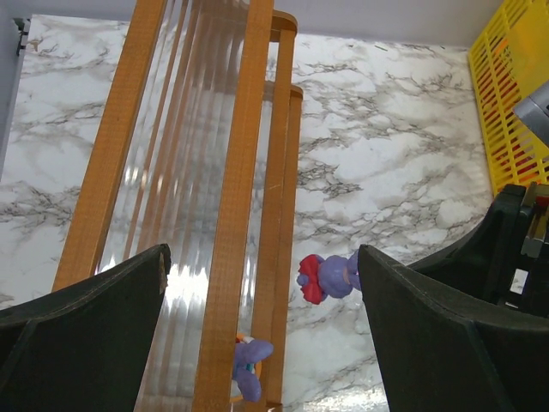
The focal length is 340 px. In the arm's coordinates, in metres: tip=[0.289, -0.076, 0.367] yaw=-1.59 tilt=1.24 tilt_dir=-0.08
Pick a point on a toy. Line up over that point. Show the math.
Toy: pixel (332, 276)
Where the gripper would land: (249, 275)
Offset right in the picture ≈ 0.075 m
Offset up in the picture ≈ 0.011 m
Picture right, in the arm's axes = (cos(yaw), sin(yaw)) = (cos(-1.59), sin(-1.59)) = (-0.019, -1.000)
Picture up, in the arm's axes = (-sin(yaw), cos(yaw)) = (1.000, -0.019)
Move = offset right × picture right + offset up × picture up = 0.075 × (-0.019, -1.000) + 0.011 × (1.000, -0.019) = (0.010, -0.075) m
New position = tip + move = (0.289, -0.076) + (0.010, -0.075) = (0.299, -0.151) m
Distance to move = √(0.010² + (-0.075)²) = 0.076 m
Lined up already (within 0.02 m)? 0.076 ≥ 0.02, so no
